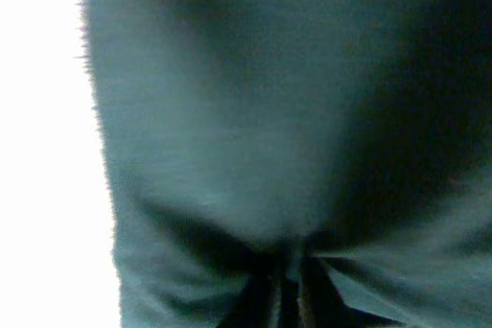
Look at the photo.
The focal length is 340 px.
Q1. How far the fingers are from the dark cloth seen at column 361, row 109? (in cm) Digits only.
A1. 4.9

